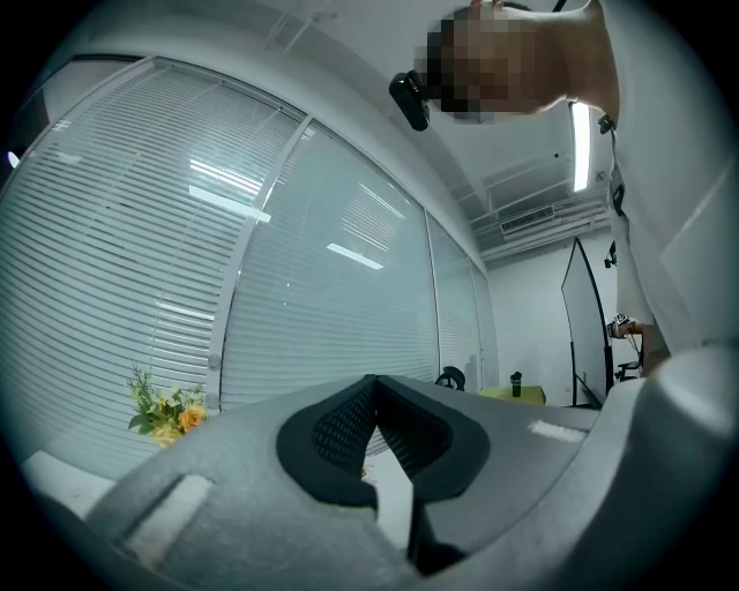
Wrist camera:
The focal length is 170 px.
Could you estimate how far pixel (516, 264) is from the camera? 253.5cm.
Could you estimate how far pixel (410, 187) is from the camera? 130.0cm.
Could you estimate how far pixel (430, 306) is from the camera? 108.1cm.
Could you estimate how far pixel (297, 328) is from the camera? 51.8cm.
